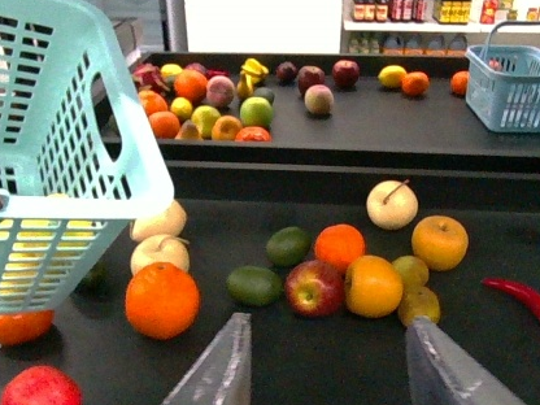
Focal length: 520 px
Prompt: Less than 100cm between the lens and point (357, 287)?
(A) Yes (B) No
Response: A

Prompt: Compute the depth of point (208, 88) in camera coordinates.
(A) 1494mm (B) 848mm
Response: A

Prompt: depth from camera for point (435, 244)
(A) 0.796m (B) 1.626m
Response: A

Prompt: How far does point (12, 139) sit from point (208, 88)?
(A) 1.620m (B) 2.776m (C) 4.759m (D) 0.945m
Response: D

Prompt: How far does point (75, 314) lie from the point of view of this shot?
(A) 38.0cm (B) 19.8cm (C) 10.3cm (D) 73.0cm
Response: D

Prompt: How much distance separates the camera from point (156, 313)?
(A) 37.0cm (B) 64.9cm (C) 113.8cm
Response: B

